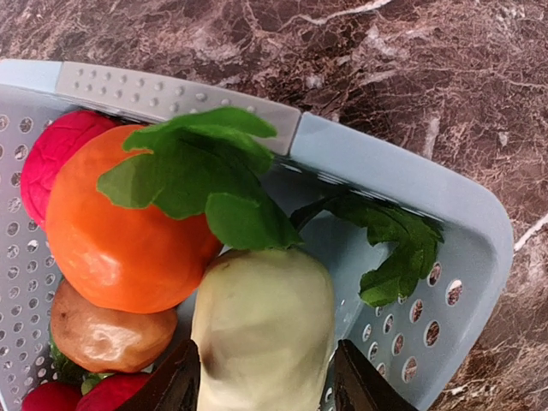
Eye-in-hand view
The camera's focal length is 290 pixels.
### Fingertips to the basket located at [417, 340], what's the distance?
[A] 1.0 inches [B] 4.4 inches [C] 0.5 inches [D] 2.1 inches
D

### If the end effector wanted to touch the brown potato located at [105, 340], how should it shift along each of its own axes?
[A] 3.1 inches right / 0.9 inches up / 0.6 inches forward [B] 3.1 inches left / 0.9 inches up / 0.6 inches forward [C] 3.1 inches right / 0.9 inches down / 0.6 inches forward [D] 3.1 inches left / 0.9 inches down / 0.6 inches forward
D

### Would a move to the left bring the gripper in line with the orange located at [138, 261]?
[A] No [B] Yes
B

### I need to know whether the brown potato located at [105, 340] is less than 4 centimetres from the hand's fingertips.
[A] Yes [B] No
B

